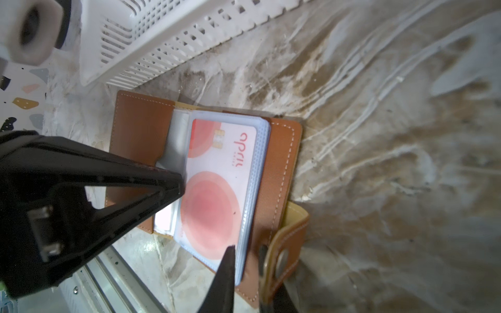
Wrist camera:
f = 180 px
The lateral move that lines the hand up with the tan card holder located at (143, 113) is 82 millimetres to the left.
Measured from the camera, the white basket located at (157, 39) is 108 millimetres away.
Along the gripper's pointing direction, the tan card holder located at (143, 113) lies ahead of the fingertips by 82 millimetres.
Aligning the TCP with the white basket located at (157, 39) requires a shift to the left.
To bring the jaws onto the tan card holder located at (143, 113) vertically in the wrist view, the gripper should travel 51 millimetres up.
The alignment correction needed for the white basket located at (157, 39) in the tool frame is 53 millimetres to the left and 98 millimetres up.
